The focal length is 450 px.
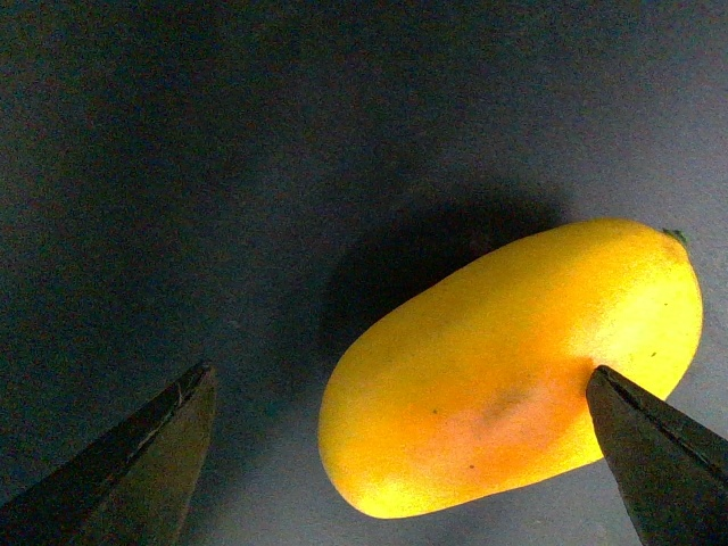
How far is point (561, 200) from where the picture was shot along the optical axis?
136mm

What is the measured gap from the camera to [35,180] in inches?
6.17

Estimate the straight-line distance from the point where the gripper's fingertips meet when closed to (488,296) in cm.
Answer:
2.8

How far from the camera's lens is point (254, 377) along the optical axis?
0.536ft

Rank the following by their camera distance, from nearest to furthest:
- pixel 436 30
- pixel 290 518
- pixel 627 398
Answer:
pixel 627 398
pixel 436 30
pixel 290 518

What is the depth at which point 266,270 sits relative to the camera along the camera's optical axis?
153 mm

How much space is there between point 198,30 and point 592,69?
116 millimetres

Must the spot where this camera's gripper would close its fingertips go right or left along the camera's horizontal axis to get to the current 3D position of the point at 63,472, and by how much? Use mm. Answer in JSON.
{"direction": "left", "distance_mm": 51}

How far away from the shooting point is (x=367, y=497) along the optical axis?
11.0 cm

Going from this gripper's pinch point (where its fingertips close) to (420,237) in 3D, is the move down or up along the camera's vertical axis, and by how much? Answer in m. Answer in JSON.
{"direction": "up", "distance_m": 0.036}

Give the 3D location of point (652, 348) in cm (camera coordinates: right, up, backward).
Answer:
(6.4, -1.6, -10.0)

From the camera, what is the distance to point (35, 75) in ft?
0.48

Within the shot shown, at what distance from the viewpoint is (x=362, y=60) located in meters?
0.13

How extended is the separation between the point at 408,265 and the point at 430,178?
0.03 m

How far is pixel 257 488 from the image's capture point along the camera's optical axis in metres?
0.18

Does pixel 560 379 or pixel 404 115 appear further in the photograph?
pixel 404 115

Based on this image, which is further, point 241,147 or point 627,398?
point 241,147

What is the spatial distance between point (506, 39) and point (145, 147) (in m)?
0.12

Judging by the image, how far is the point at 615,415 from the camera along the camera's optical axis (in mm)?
88

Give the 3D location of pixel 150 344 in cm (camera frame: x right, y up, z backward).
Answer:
(-7.9, -2.4, -16.7)

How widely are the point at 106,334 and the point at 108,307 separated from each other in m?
0.01

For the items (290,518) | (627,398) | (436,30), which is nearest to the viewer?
(627,398)

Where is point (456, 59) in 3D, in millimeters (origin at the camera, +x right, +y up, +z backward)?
(27, 63, -131)

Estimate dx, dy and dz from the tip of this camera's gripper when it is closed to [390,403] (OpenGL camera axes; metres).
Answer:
(-0.002, -0.006, -0.004)

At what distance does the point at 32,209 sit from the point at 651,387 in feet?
0.65

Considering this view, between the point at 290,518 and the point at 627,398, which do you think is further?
the point at 290,518

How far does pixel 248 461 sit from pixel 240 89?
0.439 ft
